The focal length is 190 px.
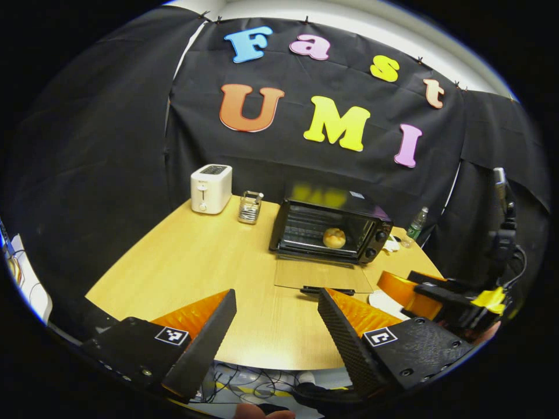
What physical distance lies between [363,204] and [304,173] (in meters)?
0.43

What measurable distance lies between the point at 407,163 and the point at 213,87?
1.10m

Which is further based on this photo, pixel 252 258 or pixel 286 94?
pixel 286 94

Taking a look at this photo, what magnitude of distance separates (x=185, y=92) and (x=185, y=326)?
100.3 cm

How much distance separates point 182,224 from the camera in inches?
20.77

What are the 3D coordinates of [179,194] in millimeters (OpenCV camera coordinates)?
(-536, -93, 889)

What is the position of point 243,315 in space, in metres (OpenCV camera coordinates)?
(-0.069, 0.227, 0.293)

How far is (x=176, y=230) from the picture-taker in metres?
0.49

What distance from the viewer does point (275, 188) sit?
892 mm

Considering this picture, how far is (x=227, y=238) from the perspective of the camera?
51.8 centimetres

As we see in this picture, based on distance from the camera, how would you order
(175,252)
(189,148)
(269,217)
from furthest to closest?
(189,148) > (269,217) > (175,252)

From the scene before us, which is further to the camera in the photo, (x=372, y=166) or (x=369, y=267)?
(x=372, y=166)

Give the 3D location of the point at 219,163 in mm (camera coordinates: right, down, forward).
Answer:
(-284, -251, 830)

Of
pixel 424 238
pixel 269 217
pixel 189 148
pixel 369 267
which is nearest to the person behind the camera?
pixel 369 267

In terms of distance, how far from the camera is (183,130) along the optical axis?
0.74 metres

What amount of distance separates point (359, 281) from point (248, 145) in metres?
0.77

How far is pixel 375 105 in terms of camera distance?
0.74 meters

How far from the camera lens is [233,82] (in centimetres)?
68.4

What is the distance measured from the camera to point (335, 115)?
2.567 feet

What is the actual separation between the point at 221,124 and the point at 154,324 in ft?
2.94

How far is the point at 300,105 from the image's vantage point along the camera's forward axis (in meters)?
0.76

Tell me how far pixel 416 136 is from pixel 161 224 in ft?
4.16

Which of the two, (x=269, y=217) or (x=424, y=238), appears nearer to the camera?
(x=269, y=217)
